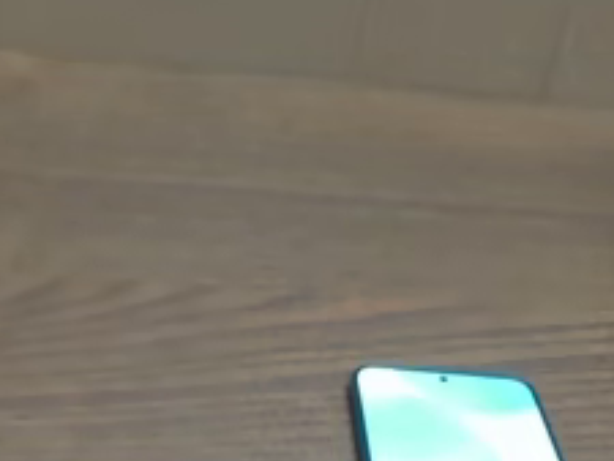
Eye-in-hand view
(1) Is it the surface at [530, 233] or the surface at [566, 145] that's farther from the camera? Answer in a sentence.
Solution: Seen from the camera, of the surface at [530, 233] and the surface at [566, 145] the further one is the surface at [566, 145].
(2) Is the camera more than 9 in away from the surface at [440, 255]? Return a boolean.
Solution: True
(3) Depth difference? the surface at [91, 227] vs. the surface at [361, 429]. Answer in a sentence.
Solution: Along the depth axis, the surface at [91, 227] lies beyond the surface at [361, 429] by 4 in.
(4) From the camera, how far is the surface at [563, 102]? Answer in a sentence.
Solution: In camera coordinates, the surface at [563, 102] has a depth of 26 in.
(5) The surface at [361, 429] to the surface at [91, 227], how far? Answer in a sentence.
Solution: The surface at [91, 227] lies at a distance from the surface at [361, 429] of about 7 in.
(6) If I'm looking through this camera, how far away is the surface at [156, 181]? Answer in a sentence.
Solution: The surface at [156, 181] lies at roughly 19 in from the camera.
